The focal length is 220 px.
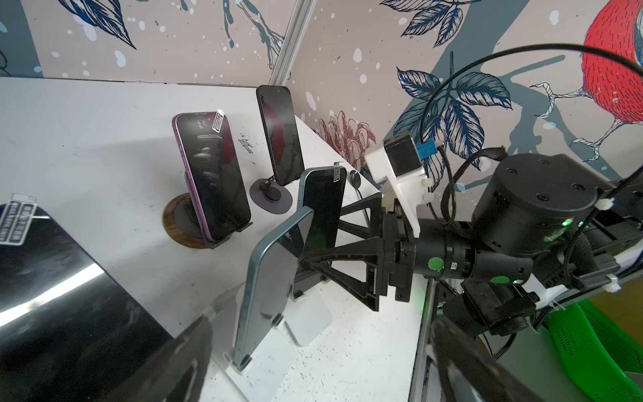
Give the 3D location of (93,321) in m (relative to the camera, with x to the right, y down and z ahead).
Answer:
(-0.142, 0.074, 0.141)

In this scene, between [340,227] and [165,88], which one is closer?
[340,227]

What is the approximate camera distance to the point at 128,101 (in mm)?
416

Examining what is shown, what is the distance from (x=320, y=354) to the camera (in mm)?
289

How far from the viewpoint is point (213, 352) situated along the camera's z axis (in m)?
0.233

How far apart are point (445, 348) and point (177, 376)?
0.311 feet

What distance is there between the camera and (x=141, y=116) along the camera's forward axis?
0.409 m

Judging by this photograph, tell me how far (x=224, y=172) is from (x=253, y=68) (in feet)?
1.840

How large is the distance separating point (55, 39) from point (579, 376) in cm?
119.9

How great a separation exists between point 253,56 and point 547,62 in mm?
732

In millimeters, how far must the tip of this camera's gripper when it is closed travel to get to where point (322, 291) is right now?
273

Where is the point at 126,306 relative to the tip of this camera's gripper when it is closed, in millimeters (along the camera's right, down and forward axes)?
(-133, 20, 62)

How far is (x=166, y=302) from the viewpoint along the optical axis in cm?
24.6

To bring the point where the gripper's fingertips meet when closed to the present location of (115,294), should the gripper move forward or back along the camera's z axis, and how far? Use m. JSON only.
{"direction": "forward", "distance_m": 0.058}

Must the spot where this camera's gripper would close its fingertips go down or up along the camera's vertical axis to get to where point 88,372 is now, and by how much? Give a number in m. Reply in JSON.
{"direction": "down", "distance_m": 0.048}

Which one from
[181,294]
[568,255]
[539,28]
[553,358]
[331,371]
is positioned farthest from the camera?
[553,358]

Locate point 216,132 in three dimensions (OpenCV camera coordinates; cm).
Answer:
(-13.1, -7.5, 28.5)

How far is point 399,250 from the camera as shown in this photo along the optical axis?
20.3 cm

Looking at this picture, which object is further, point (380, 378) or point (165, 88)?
point (165, 88)

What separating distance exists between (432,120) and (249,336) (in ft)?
2.094

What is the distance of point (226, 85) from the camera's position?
2.245 ft

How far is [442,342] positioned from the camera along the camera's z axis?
0.286ft

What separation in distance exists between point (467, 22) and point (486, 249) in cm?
54.9

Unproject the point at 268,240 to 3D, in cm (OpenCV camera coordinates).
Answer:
(-3.3, 2.7, 14.6)

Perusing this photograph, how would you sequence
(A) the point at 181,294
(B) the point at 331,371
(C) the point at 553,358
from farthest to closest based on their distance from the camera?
(C) the point at 553,358 → (B) the point at 331,371 → (A) the point at 181,294

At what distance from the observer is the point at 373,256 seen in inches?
7.94

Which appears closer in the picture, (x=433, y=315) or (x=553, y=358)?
(x=433, y=315)
